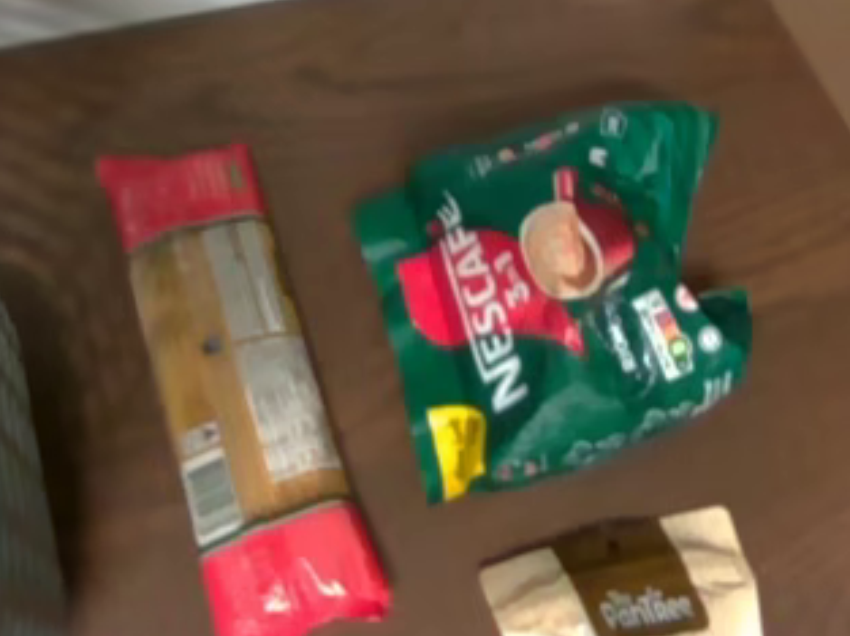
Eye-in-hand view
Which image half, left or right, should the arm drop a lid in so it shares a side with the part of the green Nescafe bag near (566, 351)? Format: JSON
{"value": "right"}
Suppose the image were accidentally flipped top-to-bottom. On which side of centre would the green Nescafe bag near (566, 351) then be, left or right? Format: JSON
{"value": "right"}
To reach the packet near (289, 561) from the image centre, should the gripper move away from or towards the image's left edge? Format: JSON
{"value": "towards"}
